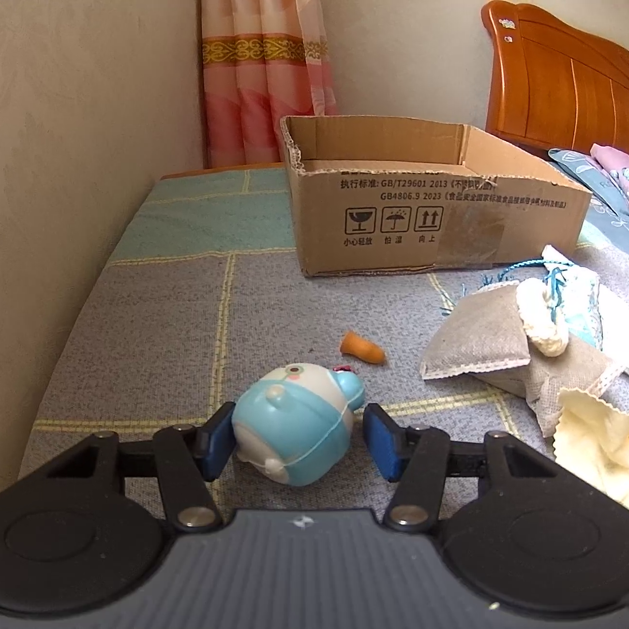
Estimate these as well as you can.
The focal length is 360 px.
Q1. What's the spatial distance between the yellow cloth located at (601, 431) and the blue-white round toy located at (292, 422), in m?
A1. 0.14

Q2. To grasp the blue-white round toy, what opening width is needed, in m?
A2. 0.04

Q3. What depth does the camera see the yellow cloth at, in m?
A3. 0.12

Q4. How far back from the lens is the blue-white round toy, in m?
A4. 0.11

